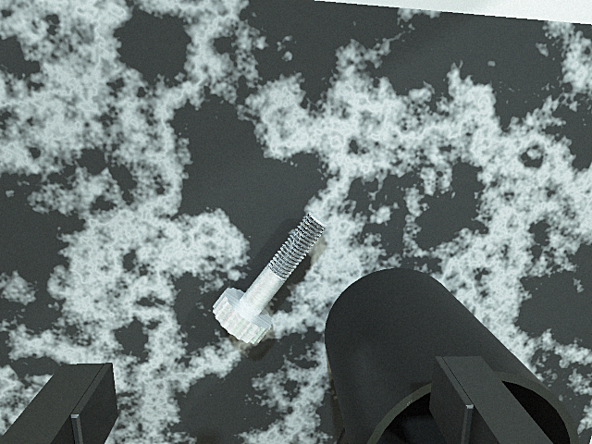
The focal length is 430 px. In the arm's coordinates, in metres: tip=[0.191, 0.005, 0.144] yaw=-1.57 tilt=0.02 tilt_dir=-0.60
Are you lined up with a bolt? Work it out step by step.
Bolt: pixel (250, 306)
Spot straight below the gripper: (273, 250)
Offset right in the image ~ -0.011 m
Offset up in the image ~ -0.021 m
Image right, in the arm's axes = (cos(yaw), sin(yaw)) = (cos(-1.57), sin(-1.57)) = (0.001, -1.000)
Image up, in the arm's axes = (-sin(yaw), cos(yaw)) = (1.000, 0.001)
Move = offset right * image right + offset up * image up = -0.011 * (0.001, -1.000) + (-0.021) * (1.000, 0.001) = (-0.021, 0.011) m
Target = tip + move = (0.191, 0.005) + (-0.021, 0.011) = (0.170, 0.016) m
Distance to move = sqrt((-0.021)**2 + 0.011**2) = 0.024 m
Lined up (within 0.02 m)? 0.024 >= 0.02, so no
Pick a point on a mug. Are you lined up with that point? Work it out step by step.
Mug: pixel (400, 351)
Spot straight below the gripper: (273, 250)
Offset right in the image ~ 0.045 m
Offset up in the image ~ -0.015 m
Image right, in the arm's axes = (cos(yaw), sin(yaw)) = (cos(-1.57), sin(-1.57)) = (0.001, -1.000)
Image up, in the arm's axes = (-sin(yaw), cos(yaw)) = (1.000, 0.001)
Move = offset right * image right + offset up * image up = 0.045 * (0.001, -1.000) + (-0.015) * (1.000, 0.001) = (-0.015, -0.045) m
Target = tip + move = (0.191, 0.005) + (-0.015, -0.045) = (0.176, -0.040) m
Distance to move = sqrt((-0.015)**2 + (-0.045)**2) = 0.047 m
Lined up (within 0.02 m)? 0.047 >= 0.02, so no
